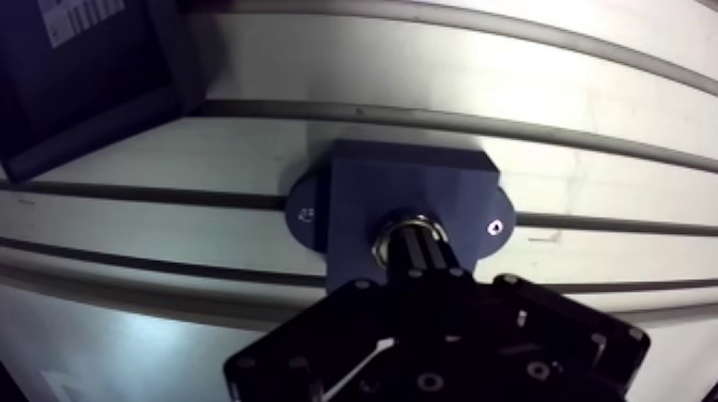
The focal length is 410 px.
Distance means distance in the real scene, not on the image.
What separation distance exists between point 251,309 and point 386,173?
13.1cm

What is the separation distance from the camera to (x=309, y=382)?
9.9cm

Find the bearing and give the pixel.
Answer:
(380, 251)

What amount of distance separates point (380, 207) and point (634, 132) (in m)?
0.15

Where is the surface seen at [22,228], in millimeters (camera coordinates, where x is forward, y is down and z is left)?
(225, 16, 227)

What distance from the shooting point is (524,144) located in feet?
0.63

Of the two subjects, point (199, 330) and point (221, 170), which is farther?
point (199, 330)

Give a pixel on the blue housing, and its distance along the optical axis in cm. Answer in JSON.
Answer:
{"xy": [358, 192], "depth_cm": 17.8}

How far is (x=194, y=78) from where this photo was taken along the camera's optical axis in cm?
16.4

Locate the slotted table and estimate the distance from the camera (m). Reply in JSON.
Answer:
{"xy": [598, 117], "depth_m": 0.181}

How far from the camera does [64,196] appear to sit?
0.21m

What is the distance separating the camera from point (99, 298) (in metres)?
0.24

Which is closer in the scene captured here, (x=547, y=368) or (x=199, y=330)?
(x=547, y=368)

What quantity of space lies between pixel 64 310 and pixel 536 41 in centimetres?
34.1

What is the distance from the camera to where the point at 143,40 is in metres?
0.16

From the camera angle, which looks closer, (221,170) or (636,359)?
(636,359)

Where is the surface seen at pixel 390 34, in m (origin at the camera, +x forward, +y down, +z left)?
(0.168, -0.075, -0.021)

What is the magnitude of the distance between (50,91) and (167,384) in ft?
0.74

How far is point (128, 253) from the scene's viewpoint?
0.23m

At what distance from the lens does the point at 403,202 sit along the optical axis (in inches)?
7.06
